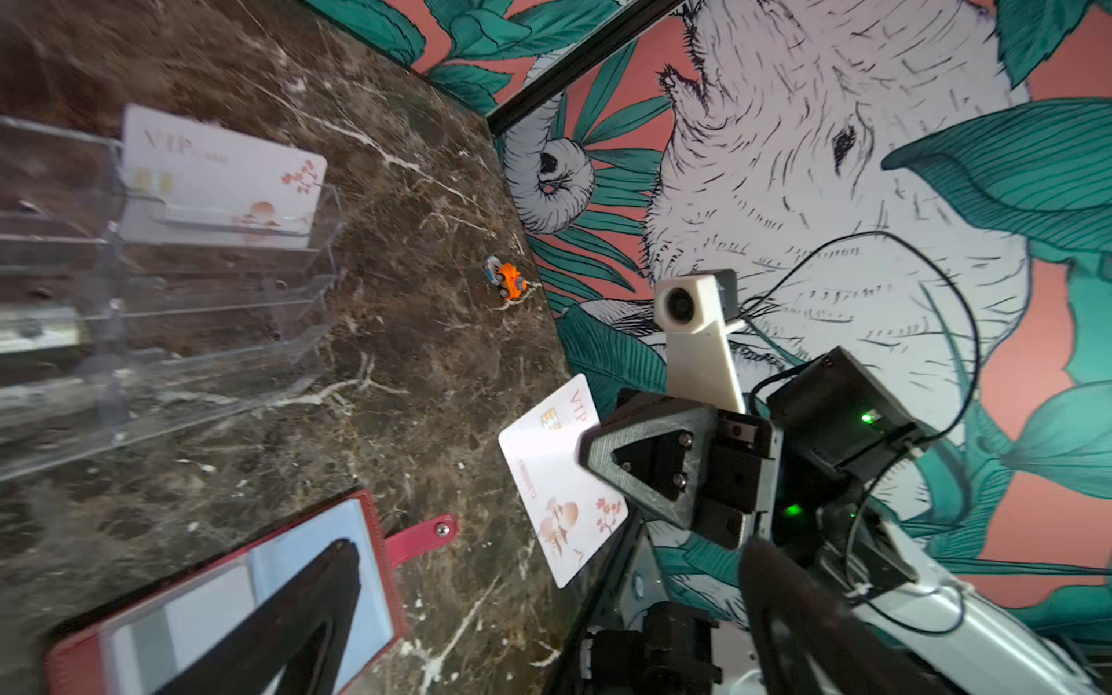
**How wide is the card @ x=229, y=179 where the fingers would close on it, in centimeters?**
5.5 cm.

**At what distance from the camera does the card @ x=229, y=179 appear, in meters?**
0.194 m.

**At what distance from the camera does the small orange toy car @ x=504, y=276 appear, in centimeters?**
54.6 cm.

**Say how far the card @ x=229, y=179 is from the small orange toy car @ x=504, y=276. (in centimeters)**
36.6 cm.

